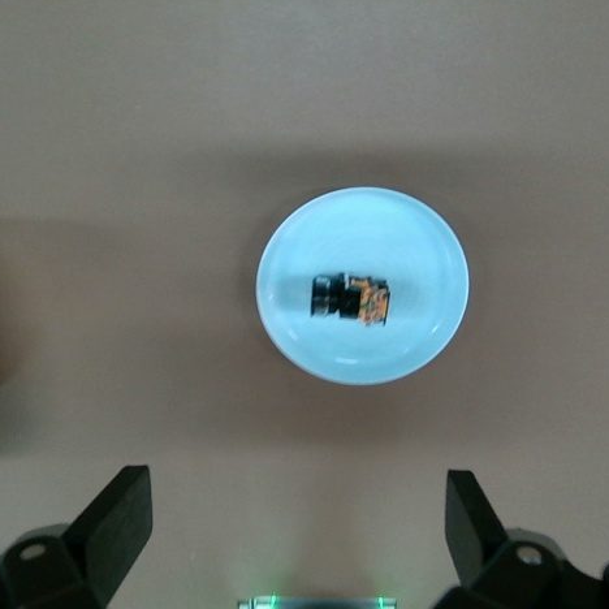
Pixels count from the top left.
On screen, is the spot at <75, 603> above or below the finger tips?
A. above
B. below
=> B
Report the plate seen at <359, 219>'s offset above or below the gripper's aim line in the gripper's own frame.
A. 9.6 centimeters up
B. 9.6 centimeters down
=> A
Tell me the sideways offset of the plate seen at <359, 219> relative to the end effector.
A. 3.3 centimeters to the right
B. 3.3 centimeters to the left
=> A
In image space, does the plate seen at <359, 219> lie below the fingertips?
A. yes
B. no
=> B
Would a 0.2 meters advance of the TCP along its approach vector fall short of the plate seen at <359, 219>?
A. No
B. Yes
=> B
